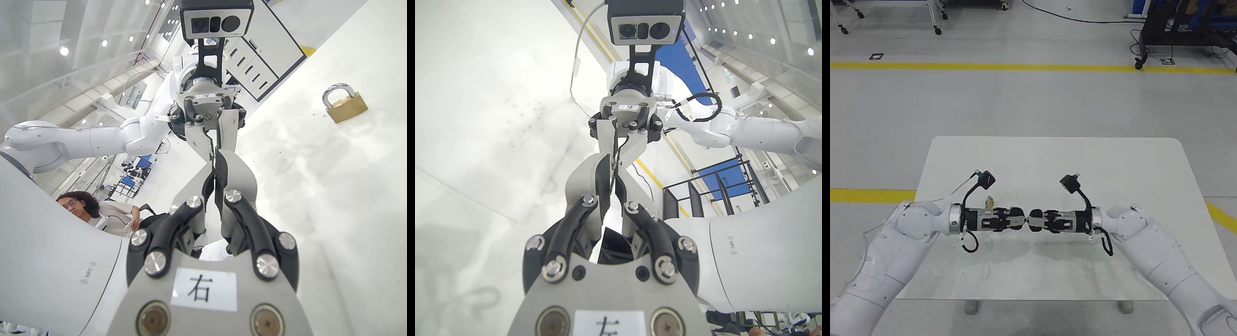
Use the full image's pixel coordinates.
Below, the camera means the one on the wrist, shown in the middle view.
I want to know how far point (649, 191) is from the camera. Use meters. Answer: Depth: 2.065 meters.
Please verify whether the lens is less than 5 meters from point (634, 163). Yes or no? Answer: Yes
